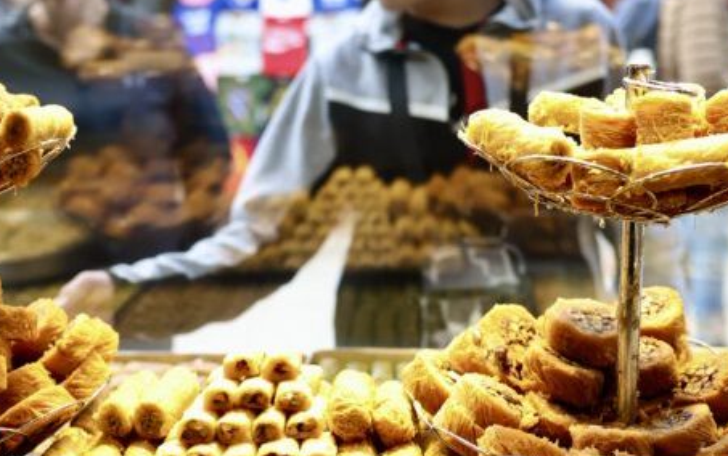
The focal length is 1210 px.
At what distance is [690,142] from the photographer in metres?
1.49

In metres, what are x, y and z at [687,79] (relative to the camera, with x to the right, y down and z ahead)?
(0.97, -0.45, 3.74)

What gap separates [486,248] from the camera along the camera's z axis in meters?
3.78

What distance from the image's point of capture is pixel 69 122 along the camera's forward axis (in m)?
1.80

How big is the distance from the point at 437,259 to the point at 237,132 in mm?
743

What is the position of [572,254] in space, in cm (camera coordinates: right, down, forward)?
(64, 8, 378)

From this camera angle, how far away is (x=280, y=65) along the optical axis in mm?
3774

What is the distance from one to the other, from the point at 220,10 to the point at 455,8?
2.40ft

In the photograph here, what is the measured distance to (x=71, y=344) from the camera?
1.87 m

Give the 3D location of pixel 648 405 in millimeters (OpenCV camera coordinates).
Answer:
(384, 240, 1693)

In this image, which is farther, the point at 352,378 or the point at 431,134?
the point at 431,134

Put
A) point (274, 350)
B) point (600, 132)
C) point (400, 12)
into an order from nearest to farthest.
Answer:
1. point (600, 132)
2. point (274, 350)
3. point (400, 12)

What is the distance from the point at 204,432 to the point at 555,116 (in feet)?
2.19

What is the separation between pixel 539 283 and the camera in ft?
12.4

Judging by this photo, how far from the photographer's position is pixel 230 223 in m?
3.87

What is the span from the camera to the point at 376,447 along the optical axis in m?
1.82

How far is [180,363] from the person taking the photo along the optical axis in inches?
97.1

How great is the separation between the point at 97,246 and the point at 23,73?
60 cm

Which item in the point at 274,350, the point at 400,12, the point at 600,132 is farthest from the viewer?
the point at 400,12

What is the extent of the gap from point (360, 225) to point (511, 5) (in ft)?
2.69

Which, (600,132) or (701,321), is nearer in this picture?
(600,132)

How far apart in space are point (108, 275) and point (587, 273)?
1498 millimetres
